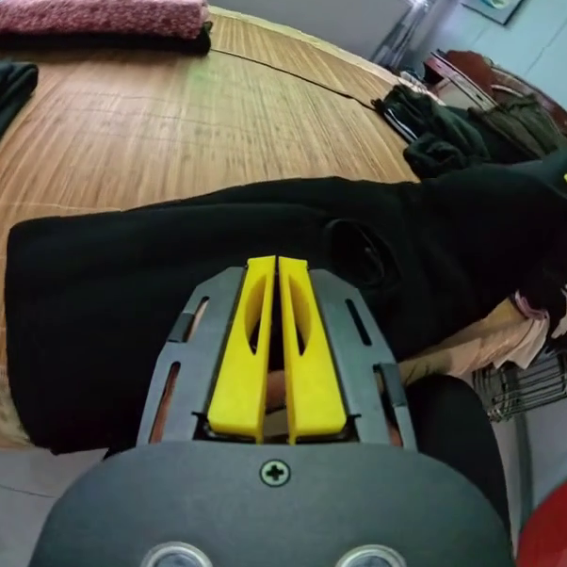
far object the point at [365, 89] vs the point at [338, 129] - the point at [365, 89]
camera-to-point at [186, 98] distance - 39.6 cm
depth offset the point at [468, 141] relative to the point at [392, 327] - 38.3 cm
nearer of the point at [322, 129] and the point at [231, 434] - the point at [231, 434]
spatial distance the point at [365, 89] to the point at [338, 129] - 59.3 cm
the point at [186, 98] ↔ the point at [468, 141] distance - 81.8 cm
